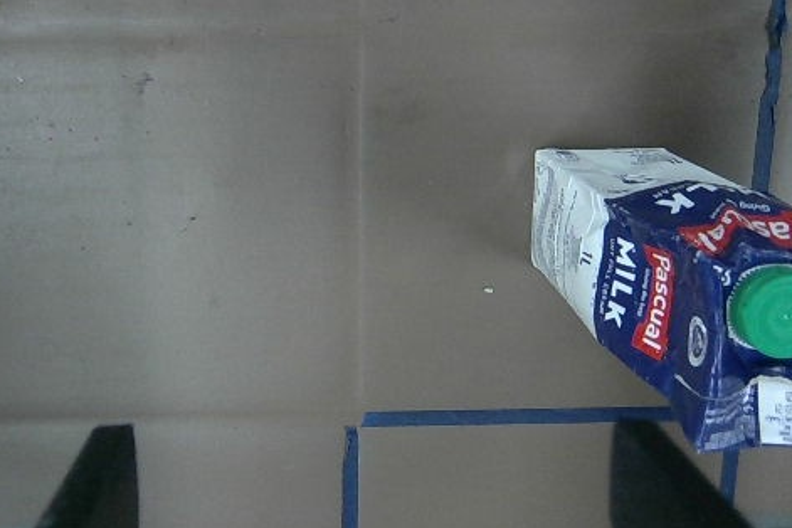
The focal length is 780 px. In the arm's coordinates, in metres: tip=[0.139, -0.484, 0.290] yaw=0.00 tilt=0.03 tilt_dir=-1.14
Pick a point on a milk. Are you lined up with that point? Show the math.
Milk: pixel (678, 285)
Spot straight below the gripper: (330, 196)
Offset right in the picture ≈ 0.125 m
Offset up in the picture ≈ -0.009 m
Picture right, in the arm's axes = (cos(yaw), sin(yaw)) = (cos(0.00), sin(0.00)) = (1.000, 0.000)
Picture up, in the arm's axes = (-sin(yaw), cos(yaw)) = (0.000, 1.000)
Move = offset right × picture right + offset up × picture up = 0.125 × (1.000, 0.000) + (-0.009) × (0.000, 1.000) = (0.125, -0.009) m
Goal = tip + move = (0.139, -0.484) + (0.125, -0.009) = (0.264, -0.493) m
Distance to move = √(0.125² + (-0.009)²) = 0.125 m
Lined up (within 0.02 m)? 0.125 ≥ 0.02, so no
